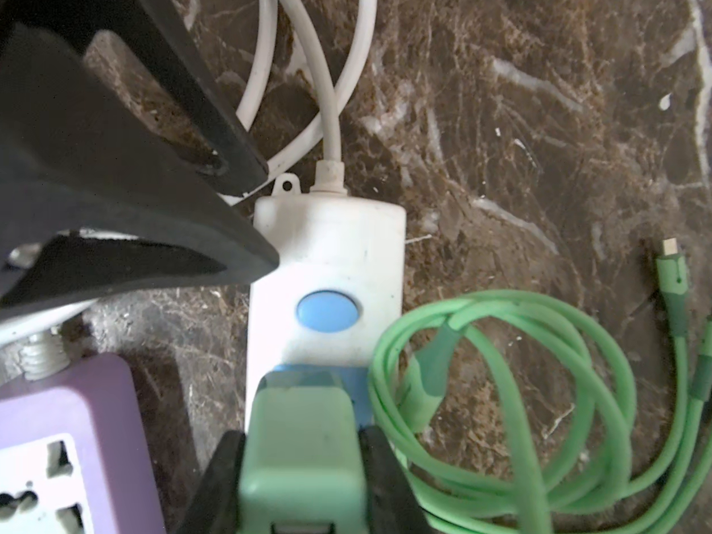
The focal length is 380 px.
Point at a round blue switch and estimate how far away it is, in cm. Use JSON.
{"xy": [328, 311], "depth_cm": 12.3}
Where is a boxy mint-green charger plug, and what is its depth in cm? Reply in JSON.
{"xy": [299, 483], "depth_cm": 7.1}
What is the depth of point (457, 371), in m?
0.158
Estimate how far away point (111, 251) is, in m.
0.095
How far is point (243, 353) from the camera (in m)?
0.154
